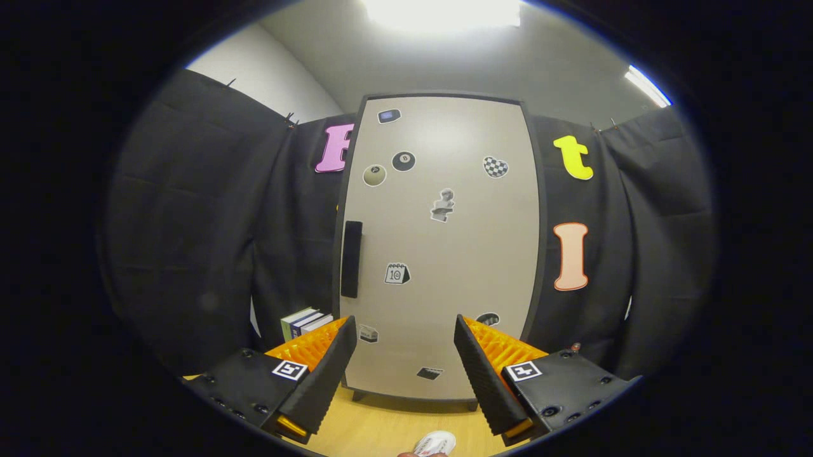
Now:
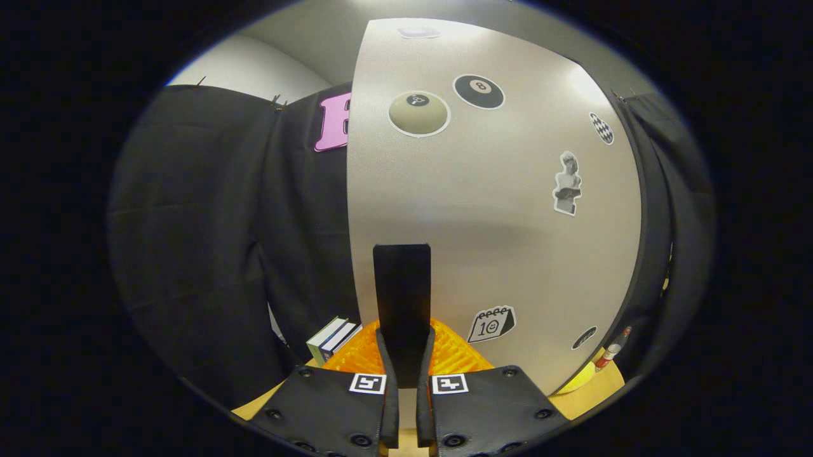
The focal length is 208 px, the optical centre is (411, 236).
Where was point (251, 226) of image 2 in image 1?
[251, 224]
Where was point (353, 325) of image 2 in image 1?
[321, 314]
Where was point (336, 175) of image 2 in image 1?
[329, 194]
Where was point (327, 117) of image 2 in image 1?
[329, 144]
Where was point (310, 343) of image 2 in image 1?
[283, 320]
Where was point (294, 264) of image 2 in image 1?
[281, 261]
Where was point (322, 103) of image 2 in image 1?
[328, 129]
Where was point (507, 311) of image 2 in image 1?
[401, 270]
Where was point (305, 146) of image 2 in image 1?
[308, 165]
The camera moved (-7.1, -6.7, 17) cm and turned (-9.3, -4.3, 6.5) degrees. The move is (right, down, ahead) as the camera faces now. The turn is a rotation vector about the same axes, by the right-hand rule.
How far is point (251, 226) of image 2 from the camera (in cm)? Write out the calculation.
In image 1: (251, 224)
Lens distortion: too large to triangulate
Estimated depth ≈ 71.3 cm
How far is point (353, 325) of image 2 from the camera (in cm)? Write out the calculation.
In image 1: (321, 314)
Lens distortion: too large to triangulate
Estimated depth ≈ 58.9 cm
